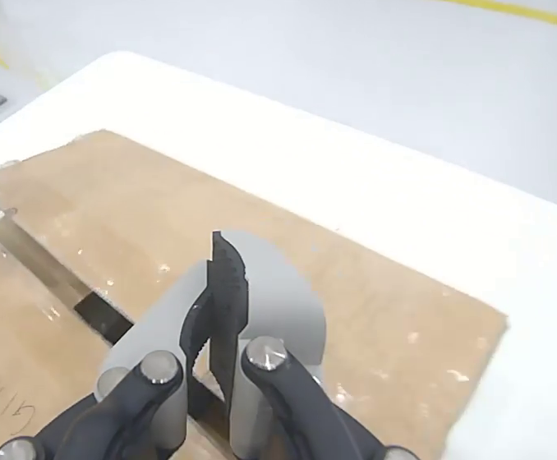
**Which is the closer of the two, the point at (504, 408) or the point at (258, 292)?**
That would be the point at (258, 292).

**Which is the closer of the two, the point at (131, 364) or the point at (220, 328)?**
That would be the point at (131, 364).

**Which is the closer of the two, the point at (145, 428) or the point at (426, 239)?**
That would be the point at (145, 428).

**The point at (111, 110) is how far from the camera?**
It's 62.5 cm away.

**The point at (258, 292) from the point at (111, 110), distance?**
approx 62.8 cm

